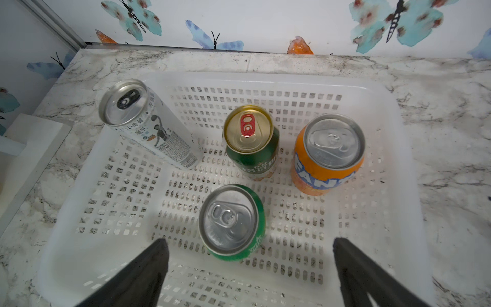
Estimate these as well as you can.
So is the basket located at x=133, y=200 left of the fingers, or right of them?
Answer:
left
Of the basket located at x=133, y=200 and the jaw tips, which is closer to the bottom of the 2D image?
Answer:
The jaw tips
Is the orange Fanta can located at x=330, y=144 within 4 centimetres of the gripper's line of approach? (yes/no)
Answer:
No
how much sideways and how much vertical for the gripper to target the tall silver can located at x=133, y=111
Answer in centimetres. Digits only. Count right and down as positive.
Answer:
-11.0, -4.7
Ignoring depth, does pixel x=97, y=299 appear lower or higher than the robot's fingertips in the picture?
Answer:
Lower
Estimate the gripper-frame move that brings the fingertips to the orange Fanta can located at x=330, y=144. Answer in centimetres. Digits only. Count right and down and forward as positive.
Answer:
7.5, -2.4, 8.2
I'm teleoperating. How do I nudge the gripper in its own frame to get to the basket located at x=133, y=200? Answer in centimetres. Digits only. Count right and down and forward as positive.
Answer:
-15.9, 7.4, 12.1
